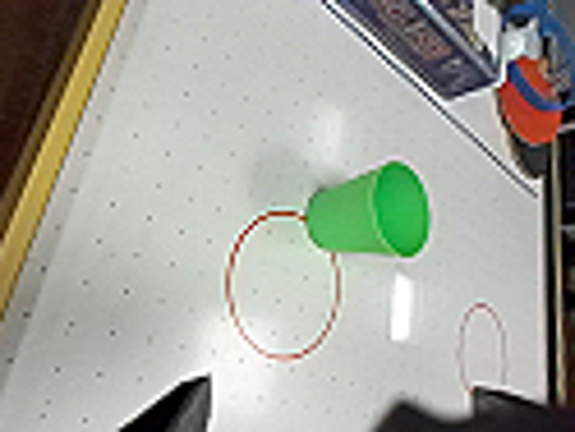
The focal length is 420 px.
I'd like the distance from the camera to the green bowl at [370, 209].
Approx. 31.3 cm

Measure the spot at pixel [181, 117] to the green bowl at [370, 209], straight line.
Approx. 15.8 cm

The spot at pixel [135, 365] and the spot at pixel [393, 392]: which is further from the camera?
The spot at pixel [393, 392]

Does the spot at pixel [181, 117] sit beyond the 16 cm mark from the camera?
Yes

